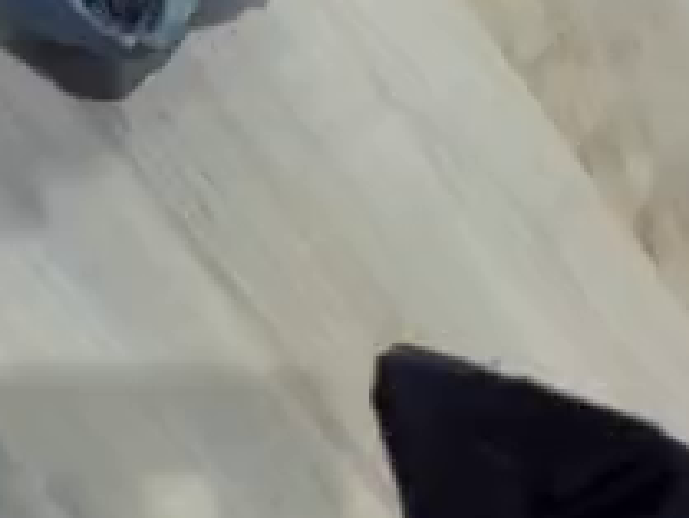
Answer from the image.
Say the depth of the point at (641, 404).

Maybe 18.9 in.

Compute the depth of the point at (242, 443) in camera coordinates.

16.8 in.

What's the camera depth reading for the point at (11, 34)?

It's roughly 15.7 in from the lens.

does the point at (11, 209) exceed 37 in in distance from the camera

Nope

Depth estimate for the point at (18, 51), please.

15.8 in, roughly.

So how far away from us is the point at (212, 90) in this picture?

16.7 in.

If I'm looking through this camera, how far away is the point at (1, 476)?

15.6 in from the camera.

